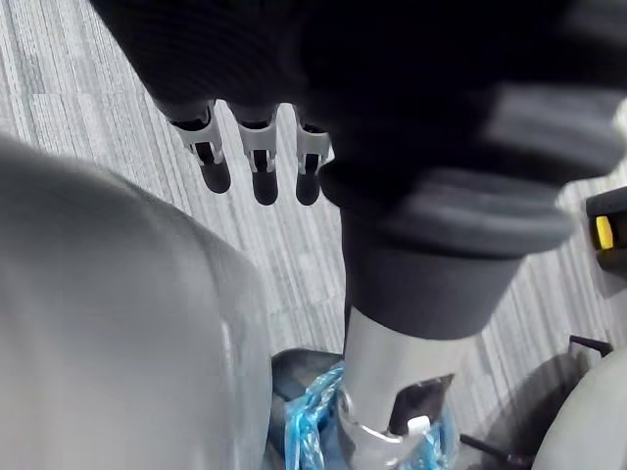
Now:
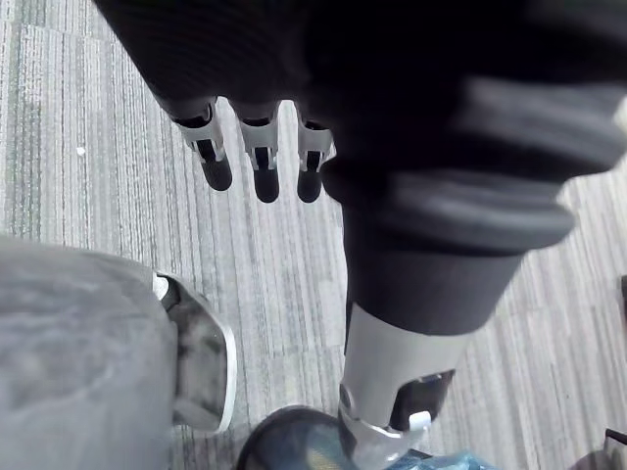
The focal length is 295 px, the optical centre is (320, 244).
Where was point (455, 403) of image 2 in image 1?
hidden
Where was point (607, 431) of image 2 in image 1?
[572, 337]
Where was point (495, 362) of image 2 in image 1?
hidden
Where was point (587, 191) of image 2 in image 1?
hidden
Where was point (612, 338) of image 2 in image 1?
[574, 258]
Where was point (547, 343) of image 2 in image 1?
hidden
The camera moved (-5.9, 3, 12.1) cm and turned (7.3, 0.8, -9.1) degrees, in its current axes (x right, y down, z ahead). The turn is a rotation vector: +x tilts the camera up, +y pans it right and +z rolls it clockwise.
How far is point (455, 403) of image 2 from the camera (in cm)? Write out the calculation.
In image 1: hidden, so can't triangulate
Estimated depth ≈ 56.0 cm
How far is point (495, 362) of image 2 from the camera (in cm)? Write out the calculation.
In image 1: hidden, so can't triangulate
Estimated depth ≈ 63.5 cm
